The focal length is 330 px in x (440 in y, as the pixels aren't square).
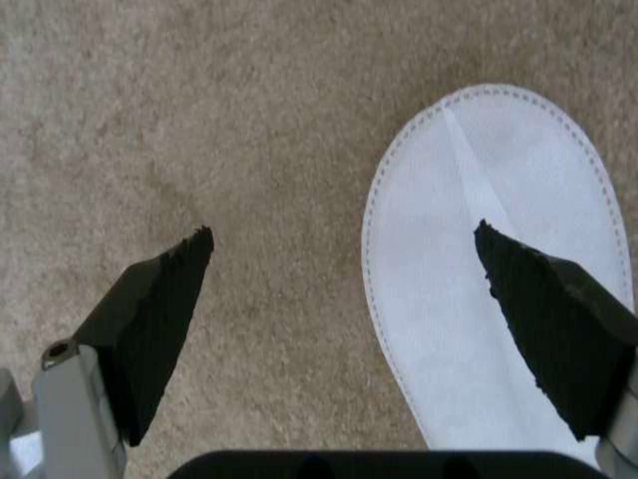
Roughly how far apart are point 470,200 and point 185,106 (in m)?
0.153

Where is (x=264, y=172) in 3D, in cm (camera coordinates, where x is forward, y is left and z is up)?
(17.7, 3.0, 2.7)

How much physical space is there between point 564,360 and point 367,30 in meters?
0.127

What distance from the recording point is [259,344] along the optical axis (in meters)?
0.199

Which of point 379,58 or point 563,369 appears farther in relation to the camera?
point 379,58

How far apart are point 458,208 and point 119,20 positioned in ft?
0.639

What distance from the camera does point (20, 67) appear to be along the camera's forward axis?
0.647 feet

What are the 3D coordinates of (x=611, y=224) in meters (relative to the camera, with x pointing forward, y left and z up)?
(0.142, -0.128, 0.005)

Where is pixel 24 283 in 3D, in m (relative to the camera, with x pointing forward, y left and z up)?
(0.231, 0.211, -0.024)

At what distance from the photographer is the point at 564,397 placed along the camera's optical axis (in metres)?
0.084

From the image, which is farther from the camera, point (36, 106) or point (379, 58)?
point (36, 106)

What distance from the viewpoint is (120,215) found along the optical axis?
20.2cm

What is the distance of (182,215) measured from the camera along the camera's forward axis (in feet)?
0.633

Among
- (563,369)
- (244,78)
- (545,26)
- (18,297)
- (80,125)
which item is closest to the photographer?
(563,369)

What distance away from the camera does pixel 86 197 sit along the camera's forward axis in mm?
205

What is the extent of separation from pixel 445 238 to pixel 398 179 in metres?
0.031

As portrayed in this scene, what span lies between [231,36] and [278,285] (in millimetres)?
103

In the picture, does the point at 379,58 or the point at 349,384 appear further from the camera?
the point at 349,384

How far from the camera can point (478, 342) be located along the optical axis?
0.530ft

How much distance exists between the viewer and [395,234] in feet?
0.527

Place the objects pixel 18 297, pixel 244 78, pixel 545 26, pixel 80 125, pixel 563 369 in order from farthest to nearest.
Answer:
pixel 18 297
pixel 80 125
pixel 244 78
pixel 545 26
pixel 563 369

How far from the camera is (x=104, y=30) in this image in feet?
0.593
